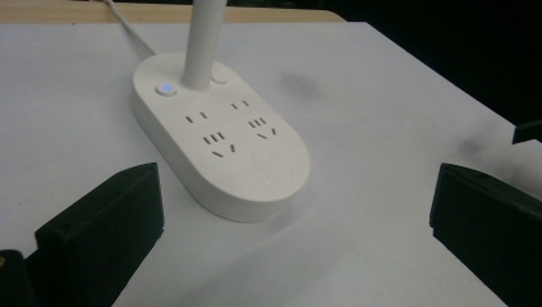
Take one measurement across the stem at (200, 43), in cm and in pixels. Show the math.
Actual size ~ 2.1 cm
Endpoints: (188, 41), (216, 46)
Size in pixels = sqrt((216 - 188)**2 + (46 - 41)**2) = 28 px
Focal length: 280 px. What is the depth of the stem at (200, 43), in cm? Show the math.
Depth = focal length * actual size / size in pixels = 280 * 2.1 / 28 = 21.0 cm
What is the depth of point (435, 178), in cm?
32.2
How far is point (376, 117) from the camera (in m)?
0.37
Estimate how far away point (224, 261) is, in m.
0.18
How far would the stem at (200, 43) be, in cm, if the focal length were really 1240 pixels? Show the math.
Depth = focal length * actual size / size in pixels = 1240 * 2.1 / 28 = 93.0 cm
